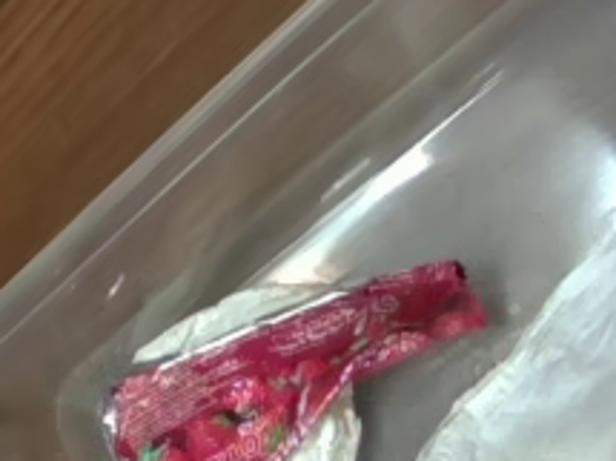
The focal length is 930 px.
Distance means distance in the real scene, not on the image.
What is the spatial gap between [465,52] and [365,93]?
3.7 centimetres

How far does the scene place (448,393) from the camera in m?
0.327

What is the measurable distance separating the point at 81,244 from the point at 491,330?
0.141 m

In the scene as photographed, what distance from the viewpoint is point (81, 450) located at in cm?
38.5

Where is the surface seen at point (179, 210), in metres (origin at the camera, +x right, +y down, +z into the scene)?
(-0.045, -0.007, 0.322)

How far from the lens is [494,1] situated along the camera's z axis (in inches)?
12.87

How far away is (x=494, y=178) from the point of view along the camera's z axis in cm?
33.4

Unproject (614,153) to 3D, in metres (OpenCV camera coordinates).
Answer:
(0.097, -0.024, 0.320)

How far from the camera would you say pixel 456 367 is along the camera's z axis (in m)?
0.327

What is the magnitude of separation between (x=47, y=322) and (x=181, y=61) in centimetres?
14.1

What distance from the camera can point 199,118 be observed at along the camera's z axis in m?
0.270

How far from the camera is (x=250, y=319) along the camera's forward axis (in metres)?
0.325

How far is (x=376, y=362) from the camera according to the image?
0.304m

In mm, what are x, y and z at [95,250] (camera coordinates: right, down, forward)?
(-65, 6, 279)

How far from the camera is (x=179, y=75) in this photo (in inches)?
15.61

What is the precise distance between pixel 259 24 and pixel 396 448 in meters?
0.176
